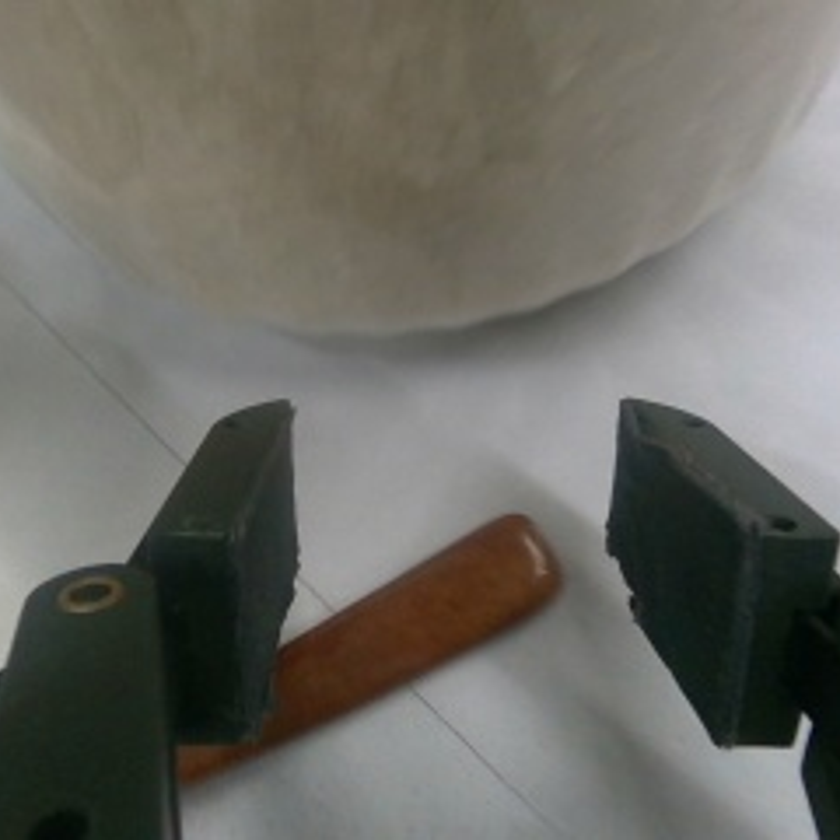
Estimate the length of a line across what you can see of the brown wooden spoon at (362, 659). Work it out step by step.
Real size ≈ 1.5 cm
Opposite edges: (337, 614), (384, 696)
Size in pixels = √((384 − 337)² + (696 − 614)²) = 95 px
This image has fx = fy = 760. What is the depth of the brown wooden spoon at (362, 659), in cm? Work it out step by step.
Distance = focal length × real size ÷ size in pixels = 760 × 1.5 ÷ 95 = 12.0 cm
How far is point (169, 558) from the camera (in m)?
0.071
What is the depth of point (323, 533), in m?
0.134
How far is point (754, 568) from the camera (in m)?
0.069
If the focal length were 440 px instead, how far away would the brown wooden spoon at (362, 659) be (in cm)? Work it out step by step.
Distance = focal length × real size ÷ size in pixels = 440 × 1.5 ÷ 95 = 6.9 cm
